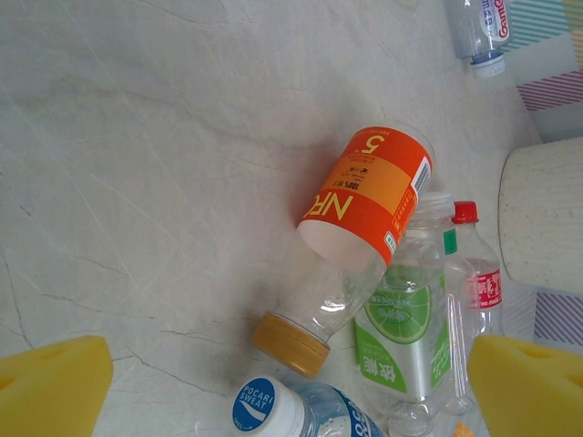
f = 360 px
To be level with the orange-label bottle at (366, 196), the gripper must still advance 11.5 cm.
The distance from the camera to the Pocari Sweat bottle at (273, 410) is 15.8 cm.
If you compare the red-cap bottle at (474, 273) and the green-label bottle at (401, 332), the one nearest the gripper jaws is the green-label bottle.
To point right at the Pocari Sweat bottle at (273, 410), I need to shift 0.6 cm to the left and 7.3 cm down.
Relative to the jaws, the side-to-side position of the orange-label bottle at (366, 196) is 4.4 cm to the right.
